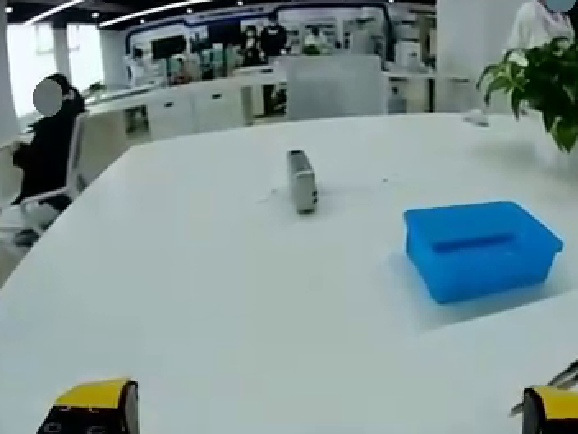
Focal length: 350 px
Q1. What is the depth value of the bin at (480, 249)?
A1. From the viewpoint of this photo, the bin at (480, 249) is 0.398 metres away.

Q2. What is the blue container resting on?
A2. The blue container is resting on the white table.

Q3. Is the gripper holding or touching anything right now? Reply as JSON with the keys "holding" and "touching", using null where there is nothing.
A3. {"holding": null, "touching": null}

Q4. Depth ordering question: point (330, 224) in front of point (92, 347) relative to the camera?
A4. No

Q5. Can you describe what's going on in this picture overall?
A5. A gripper with yellow-and-black fingers faces a large white table in a bright, office-like room. A blue plastic container and a small grey object stand on the table, with a leafy green plant off to the right. In the background there are several people, white furniture and a seated person in dark clothes on the left.

